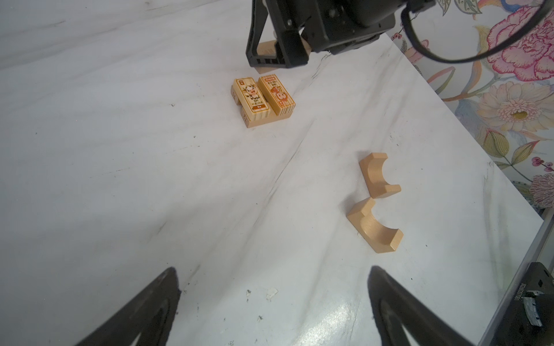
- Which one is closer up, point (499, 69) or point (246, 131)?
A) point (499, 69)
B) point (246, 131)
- B)
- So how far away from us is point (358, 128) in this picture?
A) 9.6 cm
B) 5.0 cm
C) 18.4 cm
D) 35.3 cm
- D)
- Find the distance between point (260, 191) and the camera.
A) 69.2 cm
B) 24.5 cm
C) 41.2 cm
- B)
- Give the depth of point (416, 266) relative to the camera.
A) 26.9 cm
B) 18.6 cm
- A)
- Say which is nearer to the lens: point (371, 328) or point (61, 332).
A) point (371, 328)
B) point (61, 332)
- B)
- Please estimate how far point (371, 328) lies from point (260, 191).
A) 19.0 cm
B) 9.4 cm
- A)
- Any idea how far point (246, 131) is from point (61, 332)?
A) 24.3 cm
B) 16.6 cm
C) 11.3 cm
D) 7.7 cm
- A)
